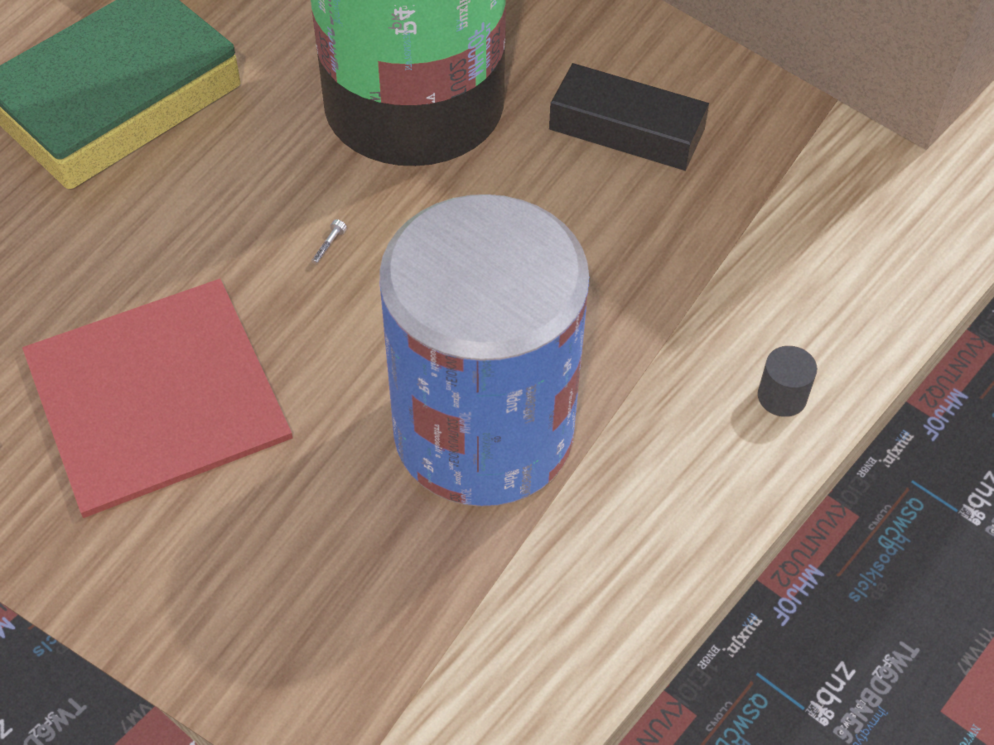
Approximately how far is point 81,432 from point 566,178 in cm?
24.9

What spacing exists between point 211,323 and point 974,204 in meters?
0.353

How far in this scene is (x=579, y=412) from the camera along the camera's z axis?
1.997ft

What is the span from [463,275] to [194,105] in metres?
0.249

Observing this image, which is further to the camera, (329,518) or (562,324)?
(329,518)

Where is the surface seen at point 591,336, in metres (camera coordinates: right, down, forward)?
(0.041, -0.016, 0.631)

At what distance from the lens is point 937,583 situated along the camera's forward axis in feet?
4.307

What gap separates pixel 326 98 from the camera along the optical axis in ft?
2.249

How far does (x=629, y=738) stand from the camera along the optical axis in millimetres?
1228

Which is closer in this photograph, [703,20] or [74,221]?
[74,221]

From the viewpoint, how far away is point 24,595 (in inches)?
22.00

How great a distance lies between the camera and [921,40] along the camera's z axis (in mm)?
655

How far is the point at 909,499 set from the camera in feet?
4.469

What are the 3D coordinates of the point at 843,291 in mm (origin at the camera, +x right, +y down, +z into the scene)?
(154, -36, 648)

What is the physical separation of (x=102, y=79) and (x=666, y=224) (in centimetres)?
27.1

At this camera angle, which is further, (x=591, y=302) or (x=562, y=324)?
(x=591, y=302)

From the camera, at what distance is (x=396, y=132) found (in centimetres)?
66.9
